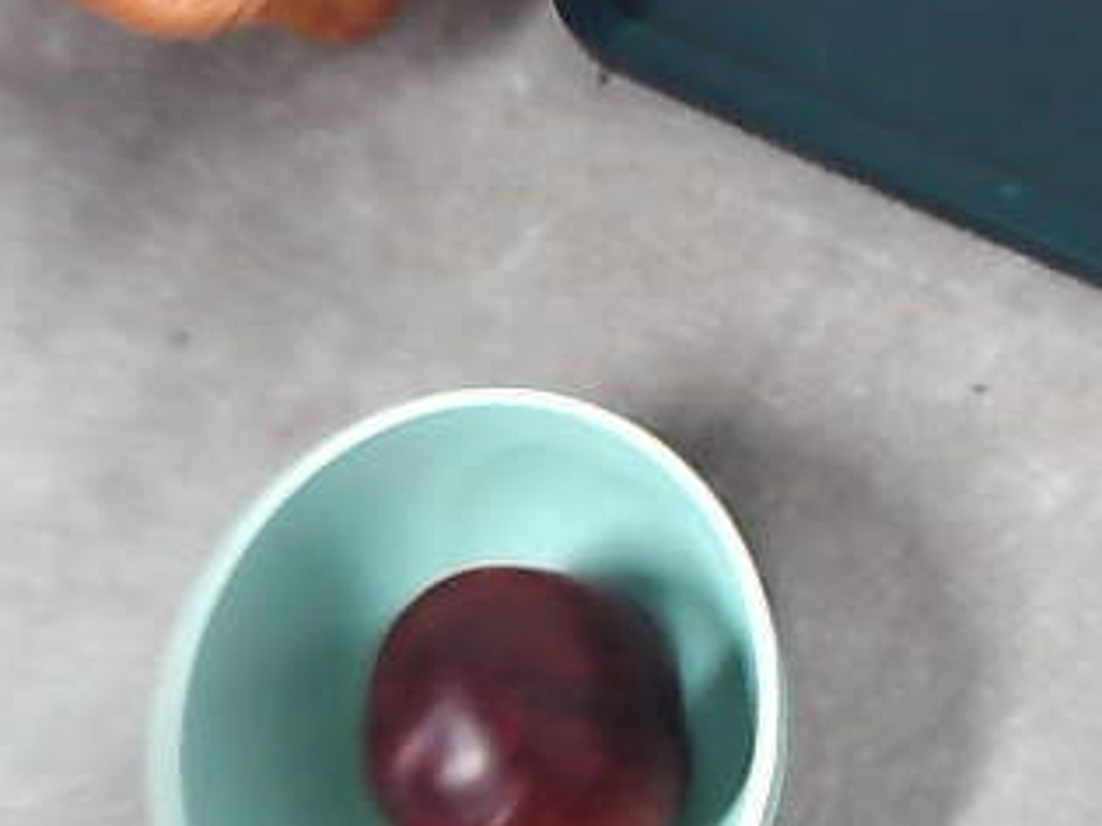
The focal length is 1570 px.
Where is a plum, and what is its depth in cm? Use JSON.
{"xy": [526, 729], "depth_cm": 26.6}
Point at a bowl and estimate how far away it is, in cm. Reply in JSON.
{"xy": [271, 820], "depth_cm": 30.0}
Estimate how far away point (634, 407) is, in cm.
33.7
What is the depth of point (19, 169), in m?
0.420
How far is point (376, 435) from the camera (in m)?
0.291
